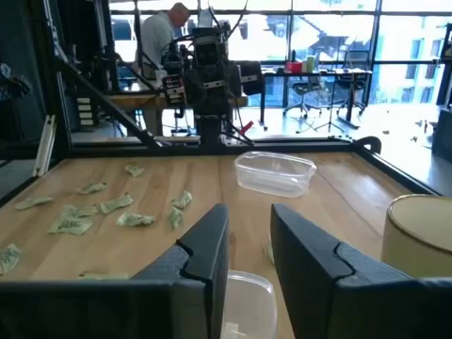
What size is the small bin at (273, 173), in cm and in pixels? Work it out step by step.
Actual size ≈ 13.5 cm
Edges: (235, 167), (309, 179)
Size in the image = sqrt((309 - 235)^2 + (179 - 167)^2) = 75 px
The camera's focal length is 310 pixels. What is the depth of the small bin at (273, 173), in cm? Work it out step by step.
Distance = focal length * actual size / size in the image = 310 * 13.5 / 75 = 55.8 cm
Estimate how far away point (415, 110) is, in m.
4.486
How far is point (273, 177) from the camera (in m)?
0.550
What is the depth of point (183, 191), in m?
0.572
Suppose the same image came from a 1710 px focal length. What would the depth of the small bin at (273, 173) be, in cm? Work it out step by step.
Distance = focal length * actual size / size in the image = 1710 * 13.5 / 75 = 307.8 cm
